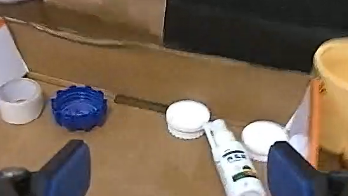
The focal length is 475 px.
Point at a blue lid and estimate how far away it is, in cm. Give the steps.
Location: (79, 108)
Edge pixels: (50, 108), (108, 108)
Apparent span = 108 - 50 = 58 px
Actual span ≈ 5.6 cm
Distance = focal length × actual span / apparent span = 475 × 5.6 / 58 = 45.9 cm
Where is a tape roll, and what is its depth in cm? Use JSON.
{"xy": [19, 100], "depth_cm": 45.4}
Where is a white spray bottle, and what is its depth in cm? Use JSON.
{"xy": [234, 168], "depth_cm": 36.6}
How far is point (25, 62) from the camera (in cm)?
50.5
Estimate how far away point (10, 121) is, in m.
0.44
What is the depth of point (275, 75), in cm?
42.7
